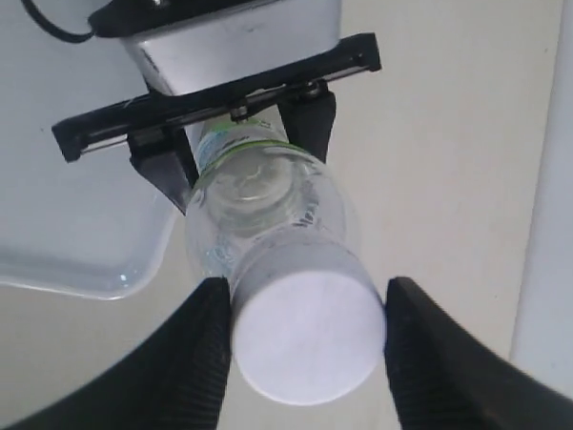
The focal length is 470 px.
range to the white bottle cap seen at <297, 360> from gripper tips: 4.1 cm
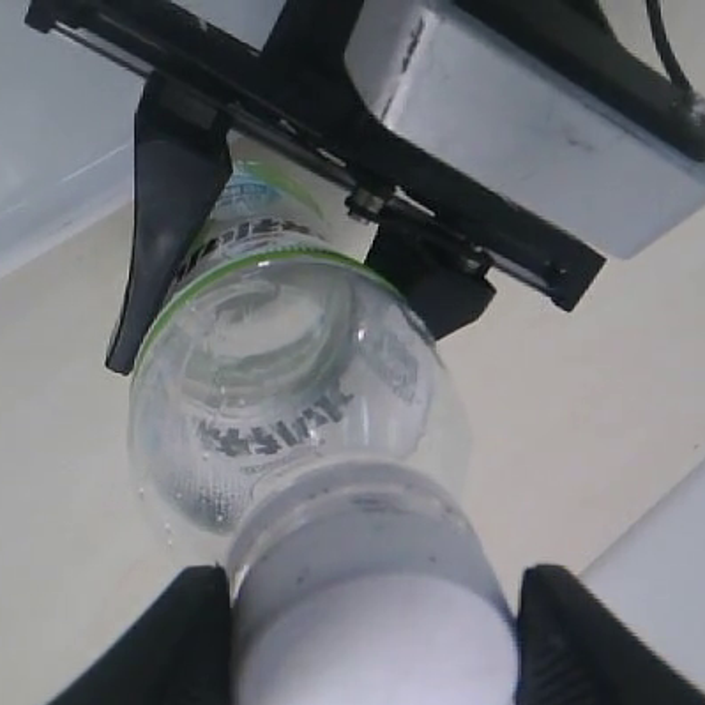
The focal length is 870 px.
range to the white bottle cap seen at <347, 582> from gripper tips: 2.4 cm
